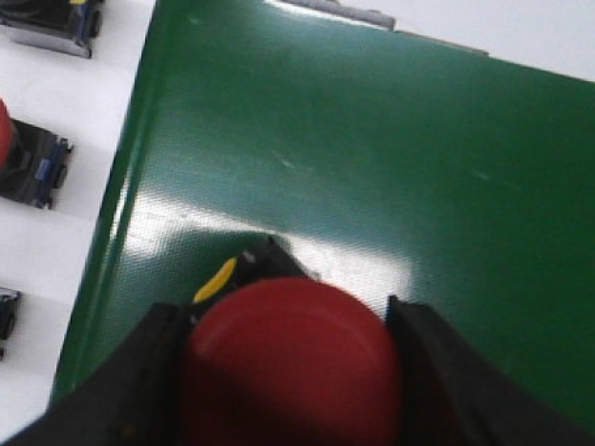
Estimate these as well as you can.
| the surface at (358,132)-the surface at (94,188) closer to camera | the surface at (358,132) |
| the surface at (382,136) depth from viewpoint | 207 millimetres |
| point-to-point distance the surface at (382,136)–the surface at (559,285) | 74 millimetres |
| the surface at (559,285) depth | 209 millimetres |
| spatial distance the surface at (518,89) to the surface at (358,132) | 55 millimetres |
